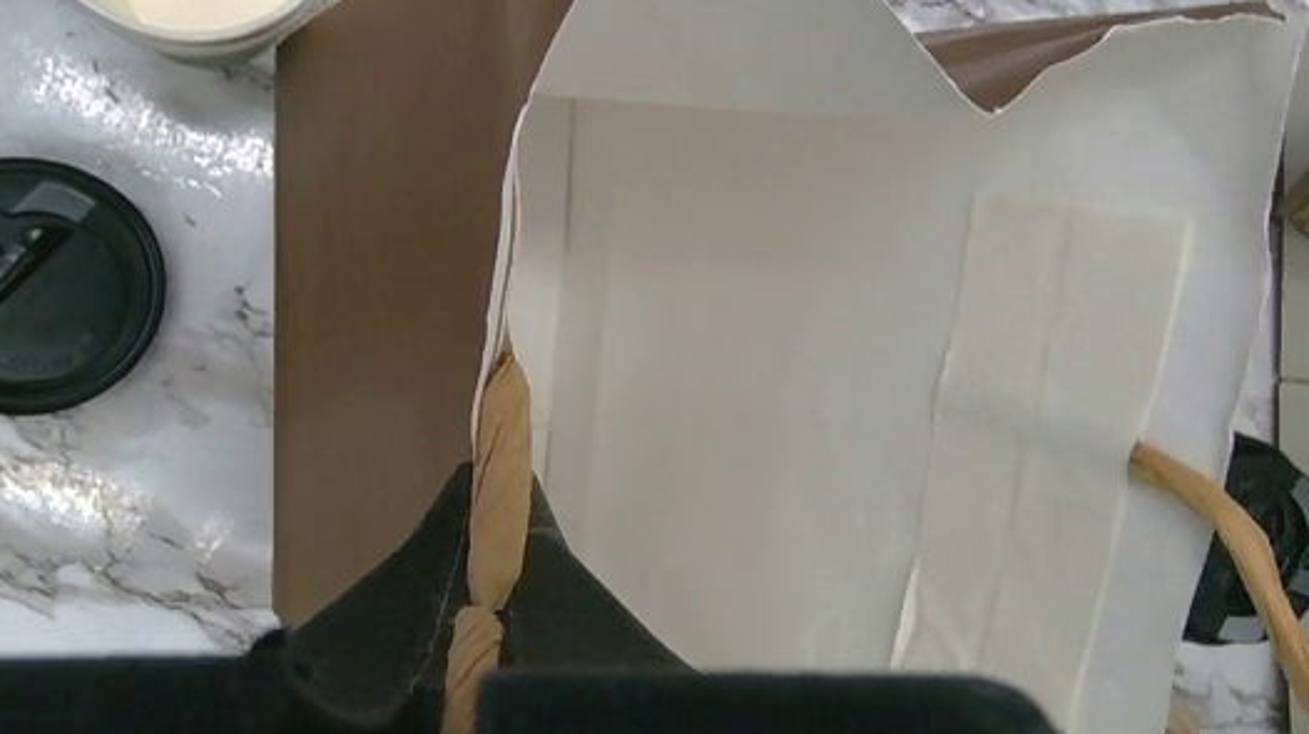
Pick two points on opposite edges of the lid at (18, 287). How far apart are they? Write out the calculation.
Real size: about 9.2 cm
Edge pixels: (18, 160), (18, 414)
Size in pixels = 414 - 160 = 254 px
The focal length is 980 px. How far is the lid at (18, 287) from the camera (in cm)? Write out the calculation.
Depth = focal length * real size / size in pixels = 980 * 9.2 / 254 = 35.5 cm
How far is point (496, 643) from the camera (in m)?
0.082
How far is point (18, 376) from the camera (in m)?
0.357
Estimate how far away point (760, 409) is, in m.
0.286
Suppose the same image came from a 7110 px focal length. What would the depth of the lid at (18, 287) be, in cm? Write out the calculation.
Depth = focal length * real size / size in pixels = 7110 * 9.2 / 254 = 257.5 cm
